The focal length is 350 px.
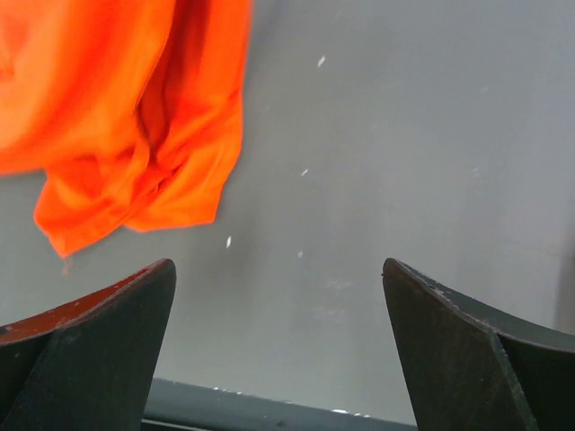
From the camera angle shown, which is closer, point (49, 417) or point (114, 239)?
point (49, 417)

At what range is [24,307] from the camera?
0.865 ft

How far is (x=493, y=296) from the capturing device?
327mm

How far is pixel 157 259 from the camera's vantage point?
0.926ft

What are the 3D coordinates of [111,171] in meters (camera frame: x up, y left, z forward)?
(0.035, 0.132, 0.263)

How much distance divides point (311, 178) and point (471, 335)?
0.24 metres

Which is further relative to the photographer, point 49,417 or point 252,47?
point 252,47

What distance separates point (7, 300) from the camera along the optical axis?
0.860 feet

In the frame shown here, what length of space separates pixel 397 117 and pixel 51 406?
1.071 feet

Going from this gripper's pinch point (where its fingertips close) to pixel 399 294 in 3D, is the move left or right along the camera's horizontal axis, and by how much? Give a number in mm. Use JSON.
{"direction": "right", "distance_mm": 45}

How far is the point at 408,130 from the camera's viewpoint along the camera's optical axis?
1.076ft

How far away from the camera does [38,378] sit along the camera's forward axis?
2.57 inches

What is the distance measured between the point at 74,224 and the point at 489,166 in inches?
14.54

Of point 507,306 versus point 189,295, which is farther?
point 507,306

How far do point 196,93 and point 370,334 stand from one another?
0.807 ft

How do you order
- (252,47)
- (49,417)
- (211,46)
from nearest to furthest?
(49,417) → (211,46) → (252,47)

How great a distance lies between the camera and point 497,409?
0.07m

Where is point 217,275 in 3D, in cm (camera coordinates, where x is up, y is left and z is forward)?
(-4.7, 5.7, 28.9)

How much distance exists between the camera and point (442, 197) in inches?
12.91

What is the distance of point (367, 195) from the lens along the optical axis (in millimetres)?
316

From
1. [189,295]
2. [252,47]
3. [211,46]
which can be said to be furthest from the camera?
[252,47]

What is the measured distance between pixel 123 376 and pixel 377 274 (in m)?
0.25

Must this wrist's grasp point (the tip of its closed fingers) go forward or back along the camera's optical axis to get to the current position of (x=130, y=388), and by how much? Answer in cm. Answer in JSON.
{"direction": "back", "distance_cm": 4.4}

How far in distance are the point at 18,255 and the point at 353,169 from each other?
279 millimetres

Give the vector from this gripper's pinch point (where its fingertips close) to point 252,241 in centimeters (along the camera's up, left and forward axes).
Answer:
(0.0, 2.5, 14.7)

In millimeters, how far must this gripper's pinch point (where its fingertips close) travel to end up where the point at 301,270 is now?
154

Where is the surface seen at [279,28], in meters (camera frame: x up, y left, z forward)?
(0.172, 0.007, 0.317)
